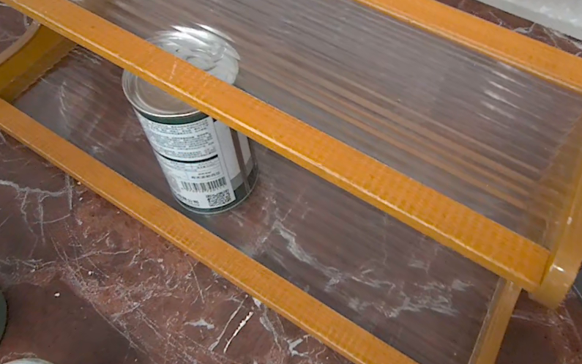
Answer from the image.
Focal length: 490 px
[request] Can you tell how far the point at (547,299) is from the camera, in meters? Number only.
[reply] 0.221
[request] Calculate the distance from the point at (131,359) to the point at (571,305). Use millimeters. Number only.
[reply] 331
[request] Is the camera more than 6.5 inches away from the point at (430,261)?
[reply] Yes.
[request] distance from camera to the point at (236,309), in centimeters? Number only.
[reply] 39.9
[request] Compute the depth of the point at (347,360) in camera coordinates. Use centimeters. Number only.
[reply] 37.3
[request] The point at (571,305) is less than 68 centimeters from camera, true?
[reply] Yes.
